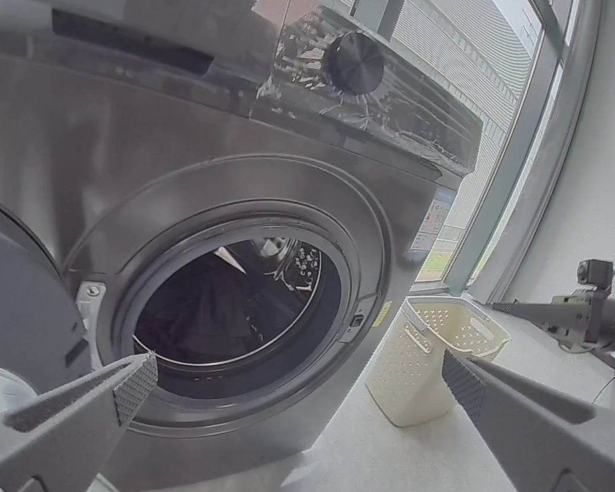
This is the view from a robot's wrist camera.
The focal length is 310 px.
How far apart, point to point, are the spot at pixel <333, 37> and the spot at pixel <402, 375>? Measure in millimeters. distance from the spot at pixel <333, 37> to the spot at pixel <402, 375> is roughly 889 mm
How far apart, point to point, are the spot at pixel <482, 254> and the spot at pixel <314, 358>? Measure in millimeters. distance from the spot at pixel <482, 254> to the spot at pixel <314, 358> is roughly 1906 mm
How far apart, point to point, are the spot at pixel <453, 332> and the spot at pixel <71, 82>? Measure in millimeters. distance from the spot at pixel <453, 332> to the spot at pixel <71, 82> is roughly 1265 mm
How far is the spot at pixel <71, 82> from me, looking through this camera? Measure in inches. The distance from the camera to the spot at pixel <71, 82> is 6.1 in.
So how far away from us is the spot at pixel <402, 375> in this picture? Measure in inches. The estimated depth of the spot at pixel <402, 375> from the camera is 34.1 in.
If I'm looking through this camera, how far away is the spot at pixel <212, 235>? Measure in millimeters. The spot at pixel <212, 235> lies at roughly 280 mm from the camera.
